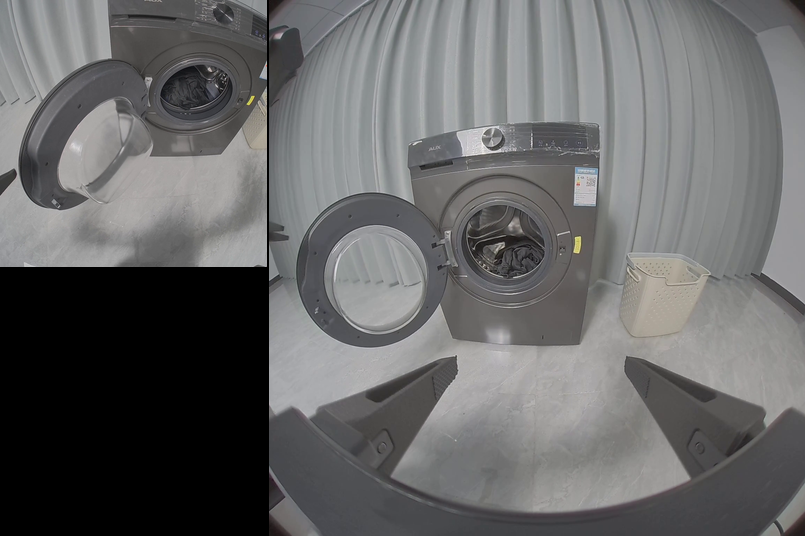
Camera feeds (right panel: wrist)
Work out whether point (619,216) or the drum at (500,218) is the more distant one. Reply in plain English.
Given point (619,216) and the drum at (500,218), the farther one from the lens is point (619,216).
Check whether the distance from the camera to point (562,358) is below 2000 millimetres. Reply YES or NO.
YES
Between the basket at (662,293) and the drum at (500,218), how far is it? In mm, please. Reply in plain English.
The estimated distance from the basket at (662,293) to the drum at (500,218) is 774 millimetres.
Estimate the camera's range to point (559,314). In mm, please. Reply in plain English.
Point (559,314) has a depth from the camera of 679 millimetres.
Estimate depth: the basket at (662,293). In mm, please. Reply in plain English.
Relative to the camera, the basket at (662,293) sits at a depth of 664 millimetres.
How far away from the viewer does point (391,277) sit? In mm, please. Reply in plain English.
The estimated depth of point (391,277) from the camera is 1223 millimetres.
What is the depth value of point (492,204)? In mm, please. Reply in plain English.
The image puts point (492,204) at a depth of 513 millimetres.
